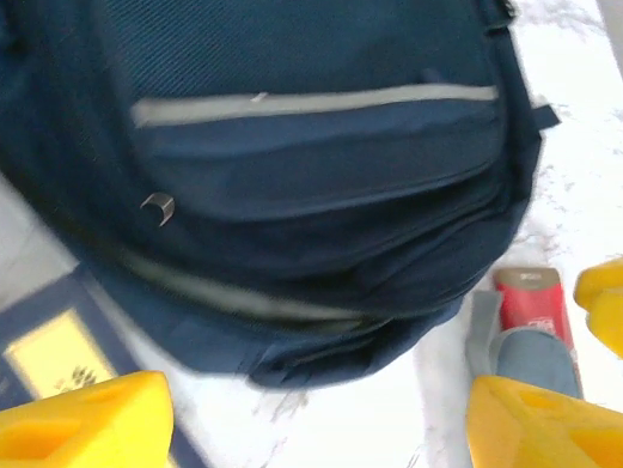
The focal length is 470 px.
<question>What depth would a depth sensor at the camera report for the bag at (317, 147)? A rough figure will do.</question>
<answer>0.24 meters</answer>
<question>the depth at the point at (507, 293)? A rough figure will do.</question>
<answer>0.38 meters</answer>
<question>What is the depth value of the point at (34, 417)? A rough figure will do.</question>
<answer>0.07 meters</answer>
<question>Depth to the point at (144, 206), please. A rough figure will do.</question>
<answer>0.21 meters</answer>
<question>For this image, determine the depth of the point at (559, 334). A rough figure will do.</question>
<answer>0.39 meters</answer>
